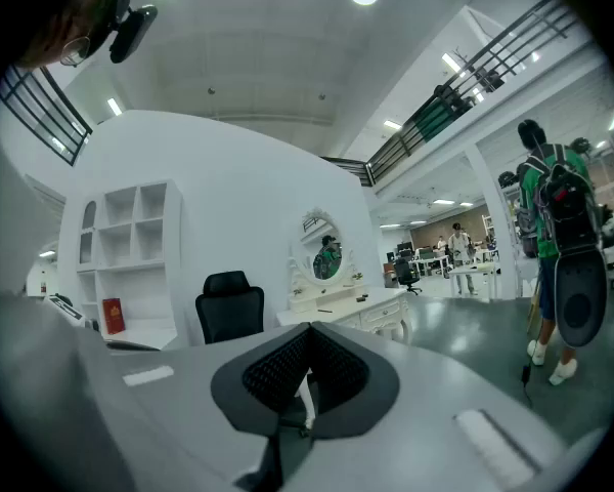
<question>Which is closest to the camera between the point at (438, 183) and the point at (242, 124)?</question>
<answer>the point at (438, 183)</answer>
<question>Which lies at the greater depth: the point at (392, 324) or the point at (232, 209)?</question>
<answer>the point at (232, 209)</answer>
<question>Say the depth of the point at (379, 157). (in metres)</question>
<answer>3.43 metres</answer>
